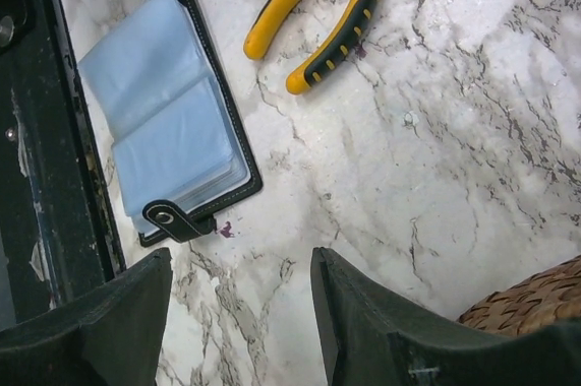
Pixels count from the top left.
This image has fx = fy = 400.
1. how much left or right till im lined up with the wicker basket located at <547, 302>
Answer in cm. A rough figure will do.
Probably 9 cm to the right.
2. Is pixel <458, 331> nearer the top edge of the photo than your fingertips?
No.
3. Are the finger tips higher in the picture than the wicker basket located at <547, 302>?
Yes.
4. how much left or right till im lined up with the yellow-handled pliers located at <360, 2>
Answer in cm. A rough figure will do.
Probably 6 cm to the right.
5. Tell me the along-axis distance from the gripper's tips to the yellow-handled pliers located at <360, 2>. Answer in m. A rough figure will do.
The yellow-handled pliers located at <360, 2> is 0.12 m ahead.
